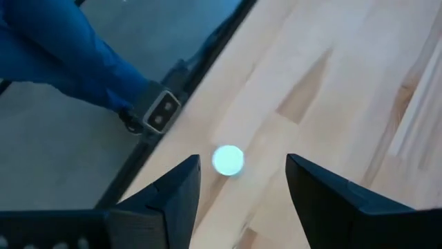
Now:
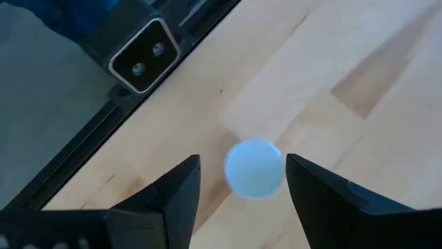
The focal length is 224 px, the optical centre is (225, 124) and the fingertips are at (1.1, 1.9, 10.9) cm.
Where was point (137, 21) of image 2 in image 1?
[157, 95]
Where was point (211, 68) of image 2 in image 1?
[200, 110]
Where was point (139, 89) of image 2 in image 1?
[160, 131]
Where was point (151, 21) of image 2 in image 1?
[165, 94]
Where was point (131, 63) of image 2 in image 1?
[154, 117]
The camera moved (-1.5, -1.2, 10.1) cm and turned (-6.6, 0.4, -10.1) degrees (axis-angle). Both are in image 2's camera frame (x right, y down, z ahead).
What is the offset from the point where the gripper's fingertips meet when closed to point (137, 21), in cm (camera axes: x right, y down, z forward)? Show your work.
Match in image 1: (157, 95)
Lens distortion: small
With the camera's turn undone = (157, 95) rotated by (6.6, -0.4, 10.1) degrees = (162, 56)
Parallax in y = 56 − 21 = 35 px
Pixels from centre = 56 − 124 = -68 px
Depth = (focal length × move down − pixels from centre × move ahead) / parallax = (224 × (-1.2) − (-68) × 10.1) / 35 = (-268.8 − (-686.8)) / 35 = 418 / 35 = 11.9 cm
Right of the camera = (x − centre x) × depth / focal length = (137 − 225) × 11.9 / 224 = -4.7 cm
Down from the camera = (y − centre y) × depth / focal length = (21 − 124) × 11.9 / 224 = -5.5 cm
From the fingertips = (right, down, depth) − fingertips = (-4.7, -5.5, 11.9) − (1.1, 1.9, 10.9) = (-5.8, -7.4, 1.0) cm
Is that point where the fingertips would close? no
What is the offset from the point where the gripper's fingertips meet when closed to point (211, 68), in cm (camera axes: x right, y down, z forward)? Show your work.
Match in image 1: (200, 110)
Lens distortion: small
With the camera's turn undone = (200, 110) rotated by (6.6, -0.4, 10.1) degrees = (203, 79)
Parallax in y = 79 − 68 = 11 px
Pixels from centre = 79 − 124 = -45 px
Depth = (focal length × move down − pixels from centre × move ahead) / parallax = (224 × (-1.2) − (-45) × 10.1) / 11 = (-268.8 − (-454.5)) / 11 = 185.7 / 11 = 16.9 cm
Right of the camera = (x − centre x) × depth / focal length = (211 − 225) × 16.9 / 224 = -1.1 cm
Down from the camera = (y − centre y) × depth / focal length = (68 − 124) × 16.9 / 224 = -4.2 cm
From the fingertips = (right, down, depth) − fingertips = (-1.1, -4.2, 16.9) − (1.1, 1.9, 10.9) = (-2.2, -6.1, 6.0) cm
Is that point where the fingertips would close? no
